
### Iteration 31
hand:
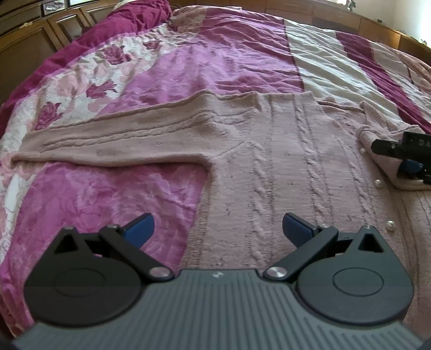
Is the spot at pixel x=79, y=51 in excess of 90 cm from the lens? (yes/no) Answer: No
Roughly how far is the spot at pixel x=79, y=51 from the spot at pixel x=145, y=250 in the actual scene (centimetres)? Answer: 67 cm
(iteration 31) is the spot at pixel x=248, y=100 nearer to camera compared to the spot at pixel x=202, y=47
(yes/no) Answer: Yes

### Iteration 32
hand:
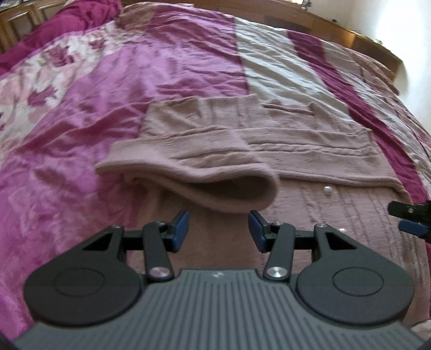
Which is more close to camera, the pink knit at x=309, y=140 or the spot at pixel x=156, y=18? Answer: The pink knit at x=309, y=140
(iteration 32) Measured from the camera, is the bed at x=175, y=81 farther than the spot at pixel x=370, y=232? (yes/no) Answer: Yes
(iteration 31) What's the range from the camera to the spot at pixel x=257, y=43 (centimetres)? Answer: 62 cm
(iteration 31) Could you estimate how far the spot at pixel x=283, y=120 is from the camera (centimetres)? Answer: 32 cm
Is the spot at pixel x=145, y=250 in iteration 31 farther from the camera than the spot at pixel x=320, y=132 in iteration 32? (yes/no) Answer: No
